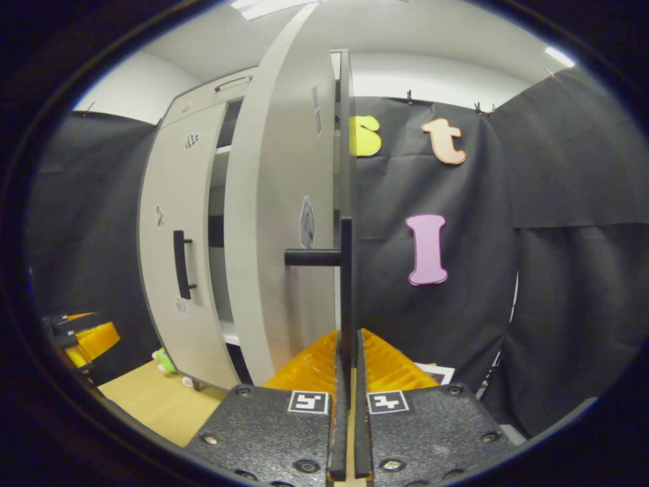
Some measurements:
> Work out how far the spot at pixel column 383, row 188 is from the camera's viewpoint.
0.830 metres
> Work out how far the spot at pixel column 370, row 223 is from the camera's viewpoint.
0.841 metres
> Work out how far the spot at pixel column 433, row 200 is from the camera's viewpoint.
0.787 metres
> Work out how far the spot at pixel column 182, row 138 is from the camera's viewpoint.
0.375 metres
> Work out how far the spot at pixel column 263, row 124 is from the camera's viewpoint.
0.079 metres
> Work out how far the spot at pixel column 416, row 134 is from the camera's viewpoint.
0.794 metres
